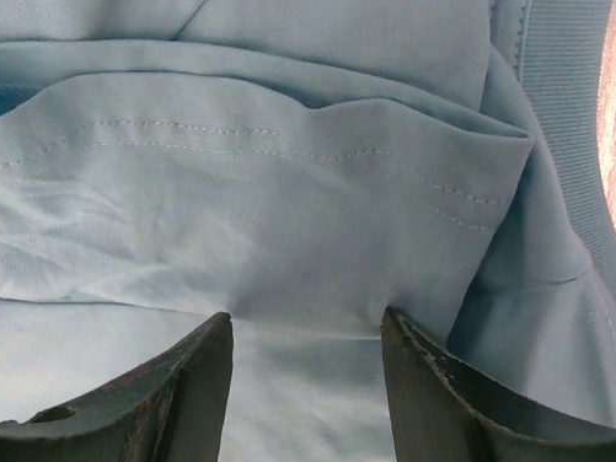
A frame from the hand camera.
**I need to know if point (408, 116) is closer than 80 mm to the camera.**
No

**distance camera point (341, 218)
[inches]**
Around 5.2 in

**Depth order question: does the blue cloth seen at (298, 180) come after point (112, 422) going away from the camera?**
Yes

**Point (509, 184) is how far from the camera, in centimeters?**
Around 11.9 cm

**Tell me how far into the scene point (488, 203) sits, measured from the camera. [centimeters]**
Around 12.2 cm

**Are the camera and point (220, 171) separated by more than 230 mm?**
No

